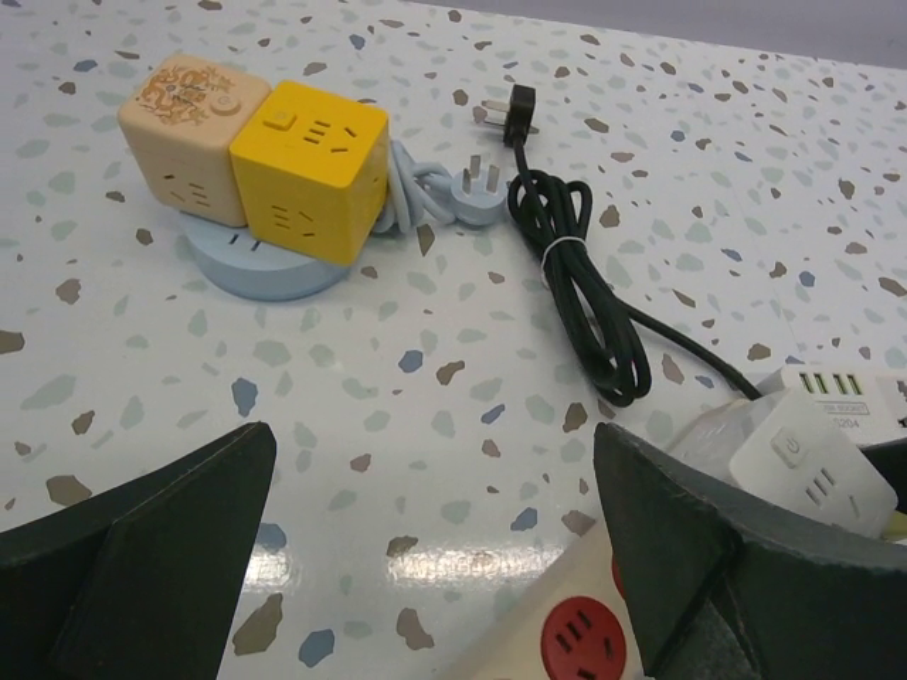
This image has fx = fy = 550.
If the yellow cube socket at pixel <309, 155> were picked up and set down at the white plug at pixel <773, 445>, it would have traveled across the image to the right.
Along the image's vertical axis, the white plug at pixel <773, 445> is displaced from the yellow cube socket at pixel <309, 155> in this direction: down.
